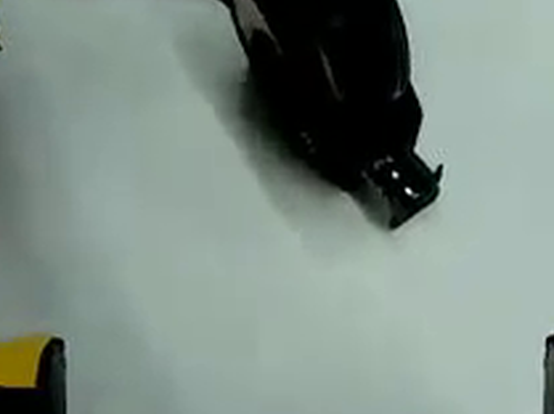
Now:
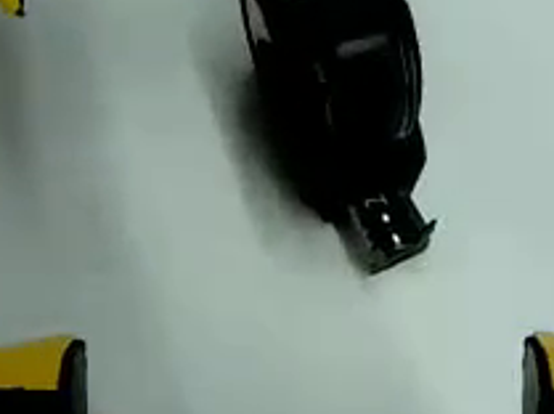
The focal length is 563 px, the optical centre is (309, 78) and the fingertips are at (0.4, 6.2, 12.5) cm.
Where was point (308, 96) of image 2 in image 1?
[310, 77]
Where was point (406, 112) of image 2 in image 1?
[399, 74]
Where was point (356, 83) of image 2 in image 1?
[353, 49]
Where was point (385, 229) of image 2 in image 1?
[398, 185]
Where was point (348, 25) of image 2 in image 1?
[336, 1]
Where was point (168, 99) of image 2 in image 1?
[165, 108]
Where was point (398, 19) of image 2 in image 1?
out of view
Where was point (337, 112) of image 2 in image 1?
[341, 81]
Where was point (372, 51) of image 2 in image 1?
[358, 21]
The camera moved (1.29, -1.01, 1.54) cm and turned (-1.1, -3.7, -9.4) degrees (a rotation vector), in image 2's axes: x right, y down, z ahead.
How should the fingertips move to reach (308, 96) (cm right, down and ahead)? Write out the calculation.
In image 1: (310, 77)
Lens distortion: small
With the camera's turn undone = (310, 77) rotated by (1.1, 3.7, 9.4) degrees = (347, 69)
Shift in x = 347 - 308 = 39 px
Pixels from centre = 347 - 309 = 38 px
Depth = (focal length * move right - pixels from centre * move ahead) / shift = (563 * 1.29 - 38 * 1.54) / 39 = (726.27 - 58.52) / 39 = 667.75 / 39 = 17.1 cm
Right of the camera = (x - centre x) * depth / focal length = (308 - 309) * 17.1 / 563 = 0.0 cm
Down from the camera = (y - centre y) * depth / focal length = (96 - 78) * 17.1 / 563 = 0.5 cm
Offset = (right, down, depth) - fingertips = (0.0, 0.5, 17.1) - (0.4, 6.2, 12.5) = (-0.4, -5.7, 4.6) cm
Between the fingers? no
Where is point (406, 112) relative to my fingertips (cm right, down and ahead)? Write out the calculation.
In image 1: (399, 74)
Lens distortion: small
With the camera's turn undone = (399, 74) rotated by (1.1, 3.7, 9.4) degrees = (437, 81)
Shift in x = 437 - 406 = 31 px
Pixels from centre = 437 - 309 = 128 px
Depth = (focal length * move right - pixels from centre * move ahead) / shift = (563 * 1.29 - 128 * 1.54) / 31 = (726.27 - 197.12) / 31 = 529.15 / 31 = 17.1 cm
Right of the camera = (x - centre x) * depth / focal length = (406 - 309) * 17.1 / 563 = 2.9 cm
Down from the camera = (y - centre y) * depth / focal length = (112 - 78) * 17.1 / 563 = 1.0 cm
Offset = (right, down, depth) - fingertips = (2.9, 1.0, 17.1) - (0.4, 6.2, 12.5) = (2.5, -5.2, 4.6) cm
Between the fingers? no
